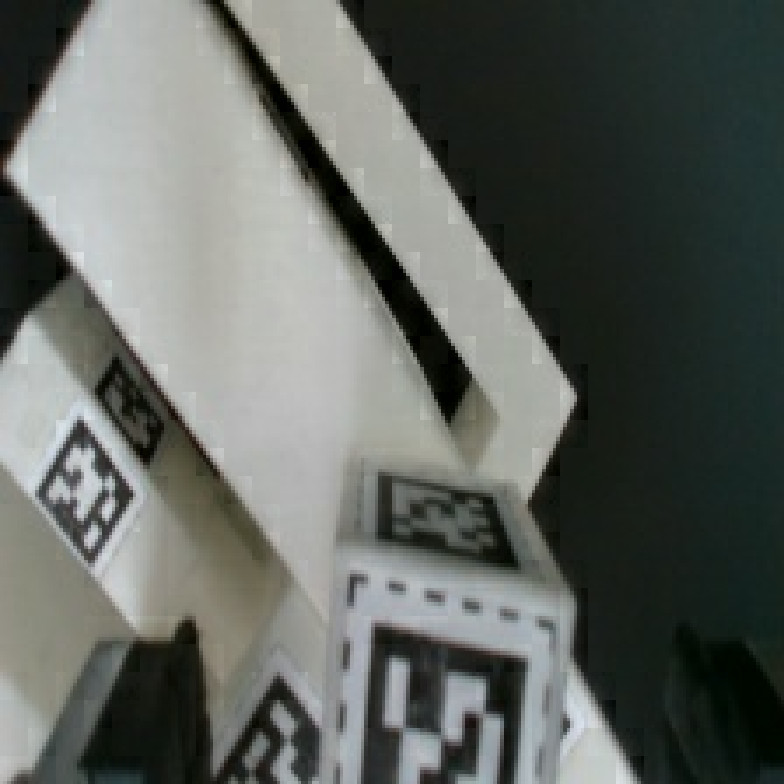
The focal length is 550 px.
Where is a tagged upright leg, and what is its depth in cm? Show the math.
Pixel: (449, 631)
Opposite edges: (330, 621), (571, 641)
Apparent size = sqrt((571 - 330)^2 + (641 - 621)^2) = 242 px
Real size ≈ 2.8 cm
Depth = focal length * real size / apparent size = 550 * 2.8 / 242 = 6.4 cm
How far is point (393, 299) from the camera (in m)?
0.197
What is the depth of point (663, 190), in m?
0.210
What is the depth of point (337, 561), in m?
0.064
